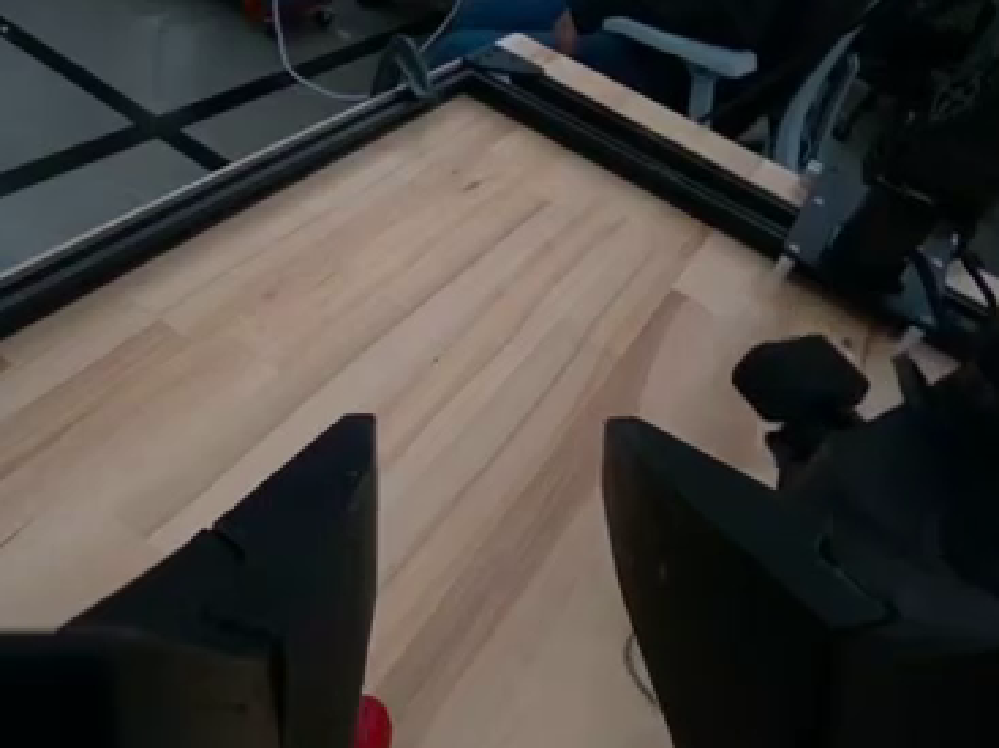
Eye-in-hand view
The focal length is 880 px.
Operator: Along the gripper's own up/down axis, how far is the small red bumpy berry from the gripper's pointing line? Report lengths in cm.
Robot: down: 20.7 centimetres
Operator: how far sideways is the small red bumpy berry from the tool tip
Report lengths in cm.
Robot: left: 2.3 centimetres
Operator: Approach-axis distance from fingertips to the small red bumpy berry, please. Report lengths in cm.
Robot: 15.7 centimetres
